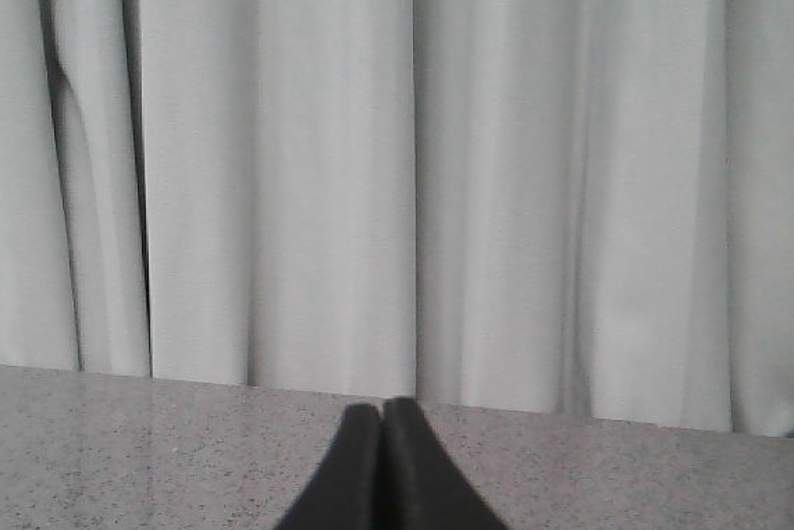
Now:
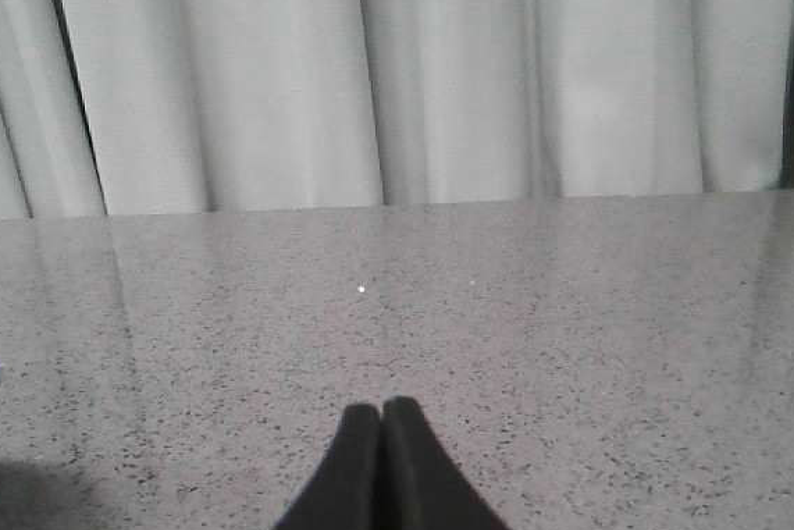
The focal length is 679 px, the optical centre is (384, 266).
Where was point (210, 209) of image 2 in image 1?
[249, 383]
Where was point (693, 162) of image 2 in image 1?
[722, 400]
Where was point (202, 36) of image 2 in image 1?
[266, 227]
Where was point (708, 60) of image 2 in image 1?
[741, 308]
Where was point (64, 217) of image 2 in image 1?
[111, 374]
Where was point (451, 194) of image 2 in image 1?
[482, 399]
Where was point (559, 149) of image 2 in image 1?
[591, 369]
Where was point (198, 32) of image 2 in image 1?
[263, 223]
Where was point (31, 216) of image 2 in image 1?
[80, 370]
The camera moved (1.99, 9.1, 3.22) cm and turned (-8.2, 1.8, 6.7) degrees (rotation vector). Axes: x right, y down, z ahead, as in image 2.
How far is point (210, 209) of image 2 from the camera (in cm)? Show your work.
Same point in image 1: (249, 383)
Lens distortion: small
Without the rotation = (249, 383) rotated by (8.2, -1.8, -6.7) degrees = (238, 301)
Disparity in y = 301 - 209 = 92 px
Pixels from centre = 301 - 266 = 35 px
Depth = (focal length * move down - pixels from centre * move ahead) / disparity = (679 * 9.1 - 35 * 3.22) / 92 = (6178.9 - 112.7) / 92 = 6066.2 / 92 = 65.9 cm
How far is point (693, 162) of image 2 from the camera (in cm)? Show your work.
Same point in image 1: (722, 400)
Lens distortion: small
Without the rotation = (722, 400) rotated by (8.2, -1.8, -6.7) degrees = (699, 262)
Disparity in y = 262 - 162 = 100 px
Pixels from centre = 262 - 266 = -4 px
Depth = (focal length * move down - pixels from centre * move ahead) / disparity = (679 * 9.1 - (-4) * 3.22) / 100 = (6178.9 - (-12.88)) / 100 = 6191.78 / 100 = 61.9 cm
